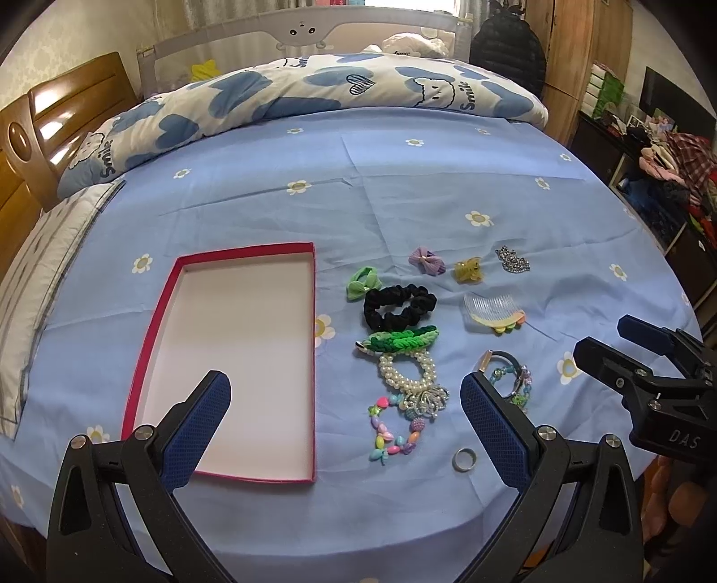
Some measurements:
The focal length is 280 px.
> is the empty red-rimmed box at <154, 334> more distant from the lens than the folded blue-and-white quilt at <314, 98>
no
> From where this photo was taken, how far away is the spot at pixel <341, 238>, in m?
Maybe 0.398 m.
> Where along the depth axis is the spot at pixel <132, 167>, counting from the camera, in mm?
Depth: 621 mm.
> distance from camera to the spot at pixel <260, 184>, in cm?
49.6 cm.
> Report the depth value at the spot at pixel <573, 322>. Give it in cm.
Depth: 29.2 cm.
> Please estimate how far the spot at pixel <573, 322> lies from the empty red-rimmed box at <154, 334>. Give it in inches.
Close to 22.2 in.
